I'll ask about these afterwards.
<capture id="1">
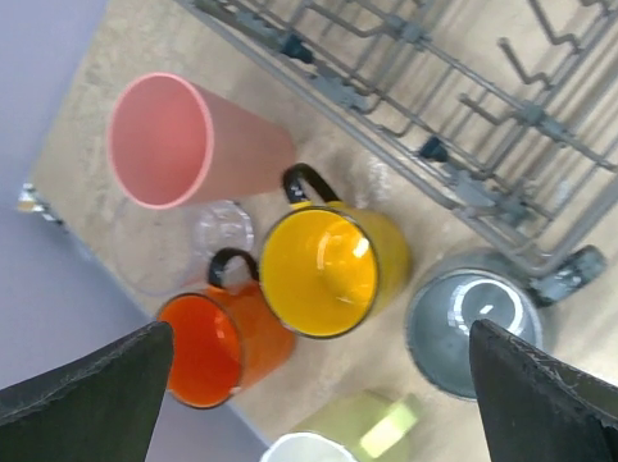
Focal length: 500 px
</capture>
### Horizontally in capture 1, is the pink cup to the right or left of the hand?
Left.

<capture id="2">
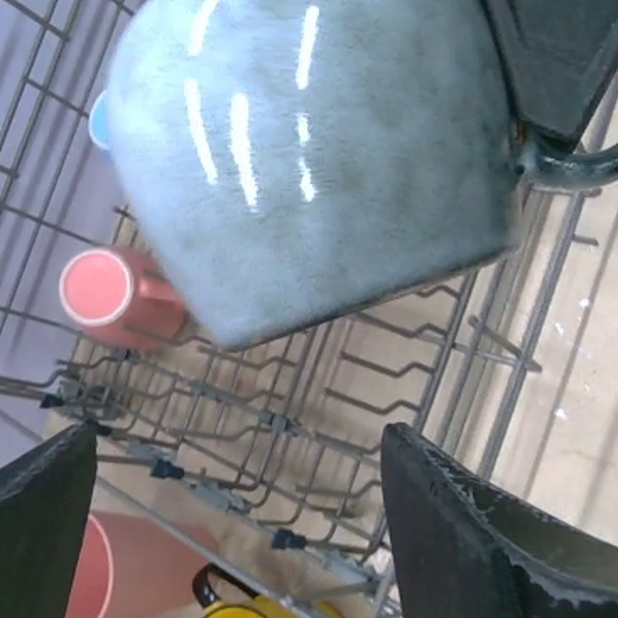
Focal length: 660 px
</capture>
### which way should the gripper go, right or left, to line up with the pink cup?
Left.

